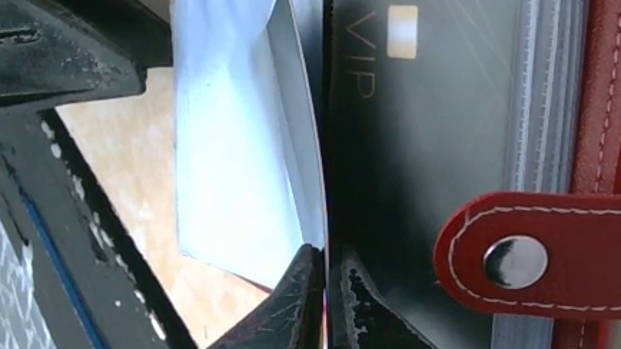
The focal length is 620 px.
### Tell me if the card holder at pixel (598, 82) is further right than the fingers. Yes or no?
Yes.

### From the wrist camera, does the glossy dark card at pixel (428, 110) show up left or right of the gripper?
Right.

